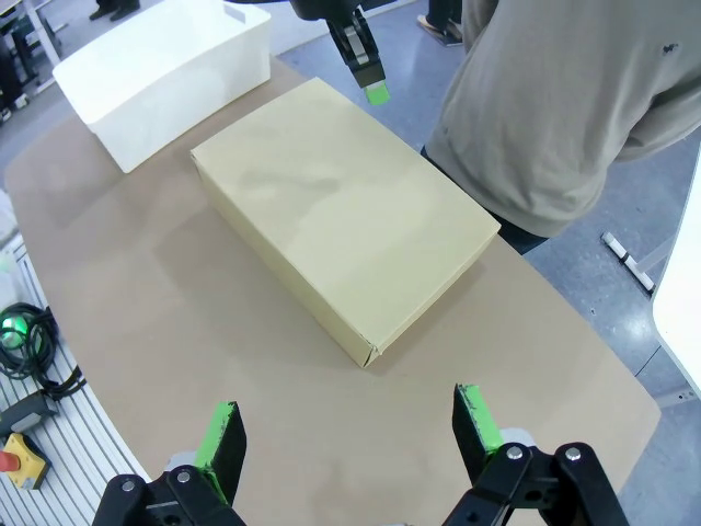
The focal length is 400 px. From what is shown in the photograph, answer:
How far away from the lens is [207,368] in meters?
0.484

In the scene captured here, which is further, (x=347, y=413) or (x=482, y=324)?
(x=482, y=324)

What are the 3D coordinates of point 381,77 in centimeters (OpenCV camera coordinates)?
(2.9, -17.7, 32.7)

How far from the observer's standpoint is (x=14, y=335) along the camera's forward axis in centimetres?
56.0

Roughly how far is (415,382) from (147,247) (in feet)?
1.410

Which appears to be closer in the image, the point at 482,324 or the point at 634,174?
the point at 482,324

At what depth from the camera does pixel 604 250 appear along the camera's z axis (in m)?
1.626

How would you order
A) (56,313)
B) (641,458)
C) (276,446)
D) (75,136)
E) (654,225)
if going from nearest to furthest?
(276,446)
(56,313)
(75,136)
(641,458)
(654,225)

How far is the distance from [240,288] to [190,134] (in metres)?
0.315

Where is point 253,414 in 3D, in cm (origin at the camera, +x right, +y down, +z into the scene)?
(-11.8, 17.3, 46.5)

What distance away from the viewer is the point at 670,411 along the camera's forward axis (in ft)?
4.232

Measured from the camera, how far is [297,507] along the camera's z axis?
42.3cm

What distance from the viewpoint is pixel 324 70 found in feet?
7.033

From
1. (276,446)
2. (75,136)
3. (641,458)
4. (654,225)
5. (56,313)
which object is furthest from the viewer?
(654,225)

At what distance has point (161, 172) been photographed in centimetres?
60.0

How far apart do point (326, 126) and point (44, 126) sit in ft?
8.506

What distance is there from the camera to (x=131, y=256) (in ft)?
1.768

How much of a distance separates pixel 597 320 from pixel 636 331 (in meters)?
0.240

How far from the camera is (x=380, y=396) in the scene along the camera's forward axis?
482mm

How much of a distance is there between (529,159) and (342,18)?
41.9 cm

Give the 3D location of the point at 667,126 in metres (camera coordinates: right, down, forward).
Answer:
(0.498, -0.232, 0.449)

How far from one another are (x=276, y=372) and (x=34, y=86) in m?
3.225

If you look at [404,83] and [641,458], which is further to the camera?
[404,83]
